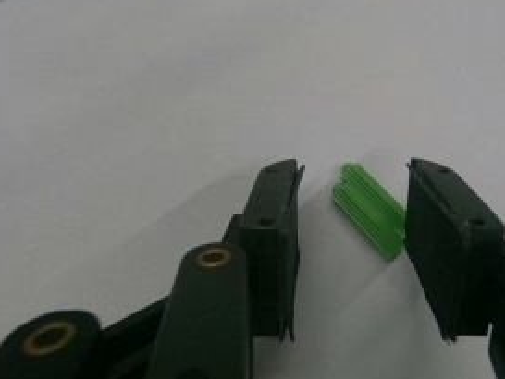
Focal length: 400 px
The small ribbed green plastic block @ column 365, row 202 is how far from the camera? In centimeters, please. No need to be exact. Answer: 12 centimeters
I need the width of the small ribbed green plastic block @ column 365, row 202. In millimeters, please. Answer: 13 millimeters
